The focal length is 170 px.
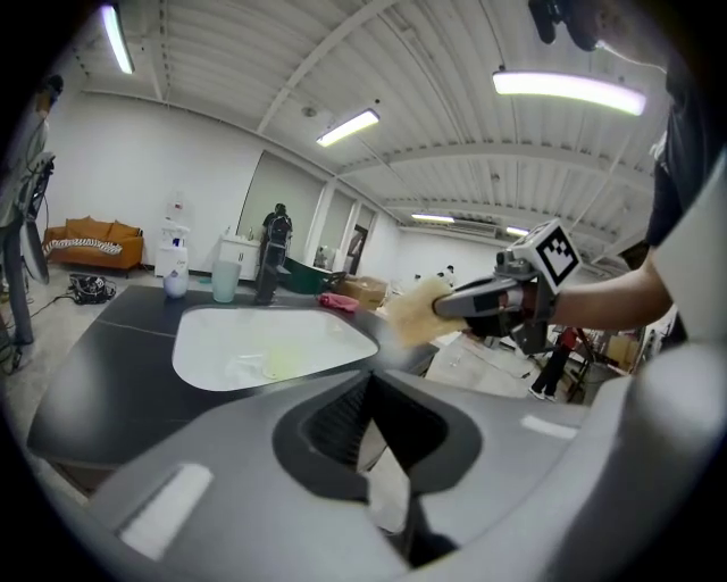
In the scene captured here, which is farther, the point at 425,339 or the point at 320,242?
the point at 320,242

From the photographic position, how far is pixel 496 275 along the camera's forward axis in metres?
0.204

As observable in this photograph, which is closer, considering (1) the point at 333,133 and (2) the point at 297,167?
(1) the point at 333,133

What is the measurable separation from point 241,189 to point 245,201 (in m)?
0.255

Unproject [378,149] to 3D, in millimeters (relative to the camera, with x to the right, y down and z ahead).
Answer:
(196, -2427, 2470)

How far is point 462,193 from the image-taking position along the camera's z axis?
2977 millimetres

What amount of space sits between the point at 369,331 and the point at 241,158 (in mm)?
3820

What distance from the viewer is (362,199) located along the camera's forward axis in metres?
4.457

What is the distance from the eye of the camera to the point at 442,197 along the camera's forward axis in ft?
11.283

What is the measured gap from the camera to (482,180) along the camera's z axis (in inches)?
90.33

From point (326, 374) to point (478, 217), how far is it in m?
4.885

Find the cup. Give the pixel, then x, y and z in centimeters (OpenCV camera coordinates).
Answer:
[226,280], at (-36.7, -2.5, 37.3)

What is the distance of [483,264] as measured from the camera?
4.151m

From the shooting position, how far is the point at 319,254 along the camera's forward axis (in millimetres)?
4314

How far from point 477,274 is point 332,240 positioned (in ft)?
13.354

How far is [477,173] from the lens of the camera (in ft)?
7.165

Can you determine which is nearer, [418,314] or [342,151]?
[418,314]

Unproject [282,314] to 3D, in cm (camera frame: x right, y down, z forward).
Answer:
(-25.4, 7.3, 47.9)
